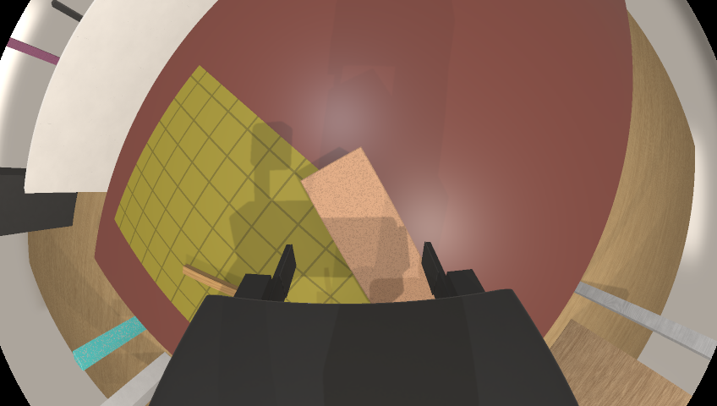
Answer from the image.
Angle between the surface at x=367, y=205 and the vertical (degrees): 90
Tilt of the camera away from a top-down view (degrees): 2
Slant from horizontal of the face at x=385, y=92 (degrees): 0
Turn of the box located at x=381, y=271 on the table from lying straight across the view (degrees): 61
